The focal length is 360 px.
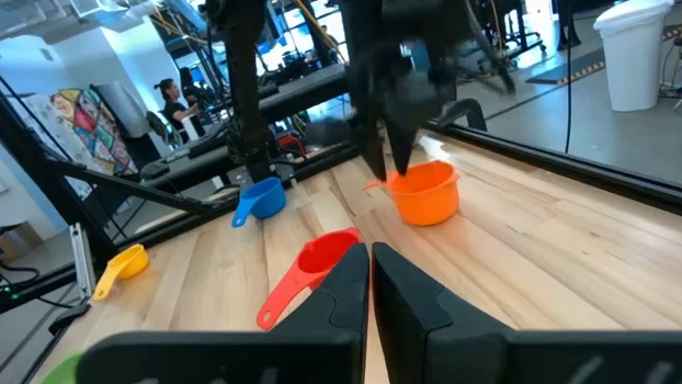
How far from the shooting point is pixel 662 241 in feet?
0.98

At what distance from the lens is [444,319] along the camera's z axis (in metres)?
0.06

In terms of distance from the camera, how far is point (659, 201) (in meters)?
0.34

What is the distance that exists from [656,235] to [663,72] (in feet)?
10.28

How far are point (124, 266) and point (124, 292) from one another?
4.8 centimetres

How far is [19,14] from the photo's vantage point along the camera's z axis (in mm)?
4008

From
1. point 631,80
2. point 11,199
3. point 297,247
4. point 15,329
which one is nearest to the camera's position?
point 297,247

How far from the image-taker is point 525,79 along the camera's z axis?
150.38 inches

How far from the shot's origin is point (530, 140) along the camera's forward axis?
251.9cm

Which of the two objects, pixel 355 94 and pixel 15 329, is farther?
pixel 15 329

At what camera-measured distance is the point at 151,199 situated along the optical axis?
0.71 metres

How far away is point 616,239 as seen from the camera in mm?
319

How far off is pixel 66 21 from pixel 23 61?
69.3cm

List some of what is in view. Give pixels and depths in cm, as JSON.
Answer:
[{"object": "person", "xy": [169, 101], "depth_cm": 431.8}]

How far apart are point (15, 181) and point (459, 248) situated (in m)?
5.45

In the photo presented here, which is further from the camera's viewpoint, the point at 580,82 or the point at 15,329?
the point at 580,82

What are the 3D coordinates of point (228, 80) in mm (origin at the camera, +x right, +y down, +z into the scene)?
(-192, -189, 603)

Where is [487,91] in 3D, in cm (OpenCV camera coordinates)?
(163.4, -112.0, 397.6)
